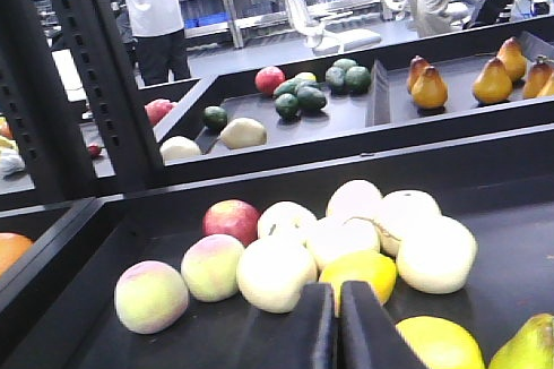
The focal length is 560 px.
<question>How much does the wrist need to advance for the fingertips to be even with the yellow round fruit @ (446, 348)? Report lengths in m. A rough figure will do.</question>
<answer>0.26</answer>
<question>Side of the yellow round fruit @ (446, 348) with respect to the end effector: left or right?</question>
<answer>right</answer>
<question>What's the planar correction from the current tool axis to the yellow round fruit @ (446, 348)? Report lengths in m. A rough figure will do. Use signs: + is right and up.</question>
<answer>[0.09, -0.21]</answer>
